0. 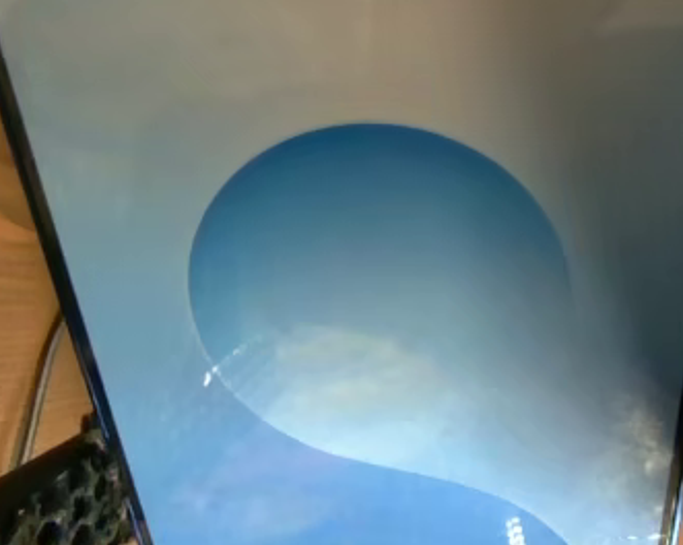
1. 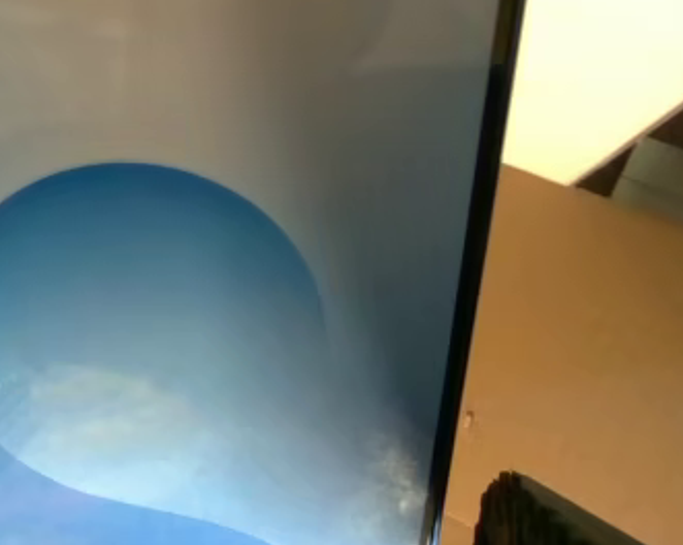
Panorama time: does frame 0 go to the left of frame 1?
Yes
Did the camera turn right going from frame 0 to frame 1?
Yes
